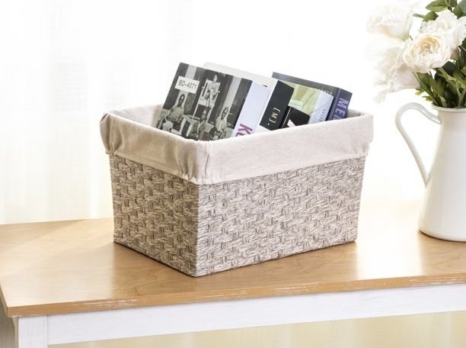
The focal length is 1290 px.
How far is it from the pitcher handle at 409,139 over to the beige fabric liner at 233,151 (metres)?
0.354 m.

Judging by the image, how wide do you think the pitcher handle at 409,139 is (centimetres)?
6.4 cm.

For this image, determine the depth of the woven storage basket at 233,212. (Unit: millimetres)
1852 mm.

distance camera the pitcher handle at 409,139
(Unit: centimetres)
204.1 cm.

